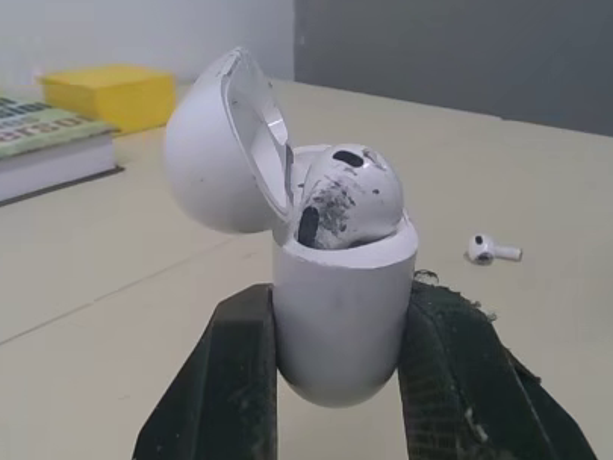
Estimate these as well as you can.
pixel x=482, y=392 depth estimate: 0.07 meters
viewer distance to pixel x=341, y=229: 0.08 meters
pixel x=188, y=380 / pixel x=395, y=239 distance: 0.03 meters
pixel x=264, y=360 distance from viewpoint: 0.07 meters
